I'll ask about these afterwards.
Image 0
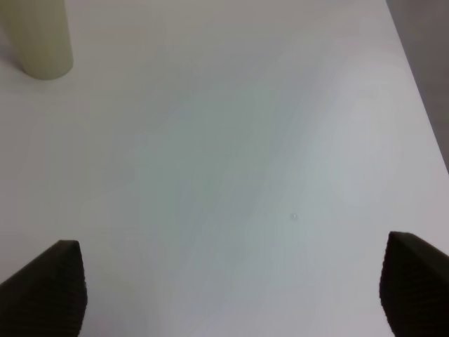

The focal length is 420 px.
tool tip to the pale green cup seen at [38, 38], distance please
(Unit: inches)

Approx. 15.1 inches

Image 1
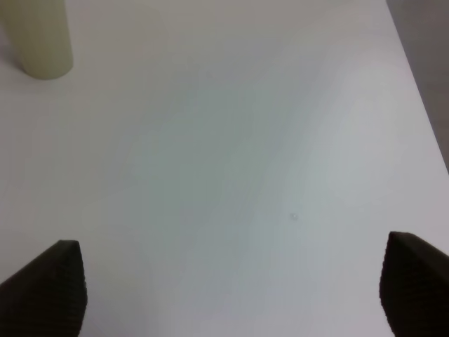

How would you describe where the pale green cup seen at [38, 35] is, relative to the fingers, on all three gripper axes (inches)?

Left by 7.1 inches, then up by 1.5 inches, then forward by 13.1 inches

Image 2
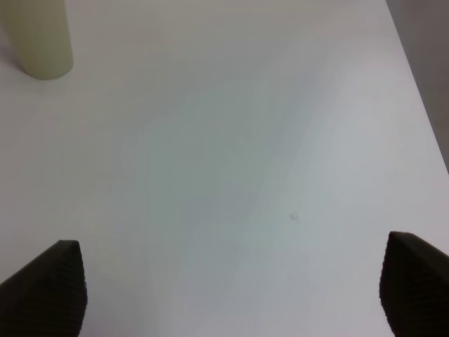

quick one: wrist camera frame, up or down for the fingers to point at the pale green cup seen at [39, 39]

Up

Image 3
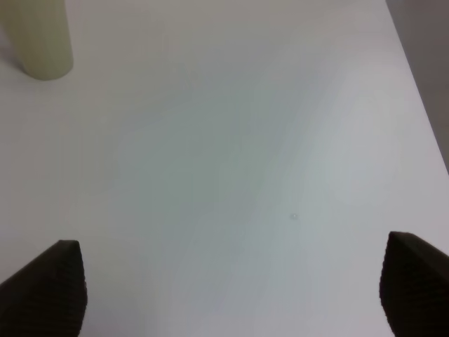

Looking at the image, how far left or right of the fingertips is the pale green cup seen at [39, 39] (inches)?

Left by 7.2 inches

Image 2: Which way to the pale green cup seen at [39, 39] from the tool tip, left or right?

Left

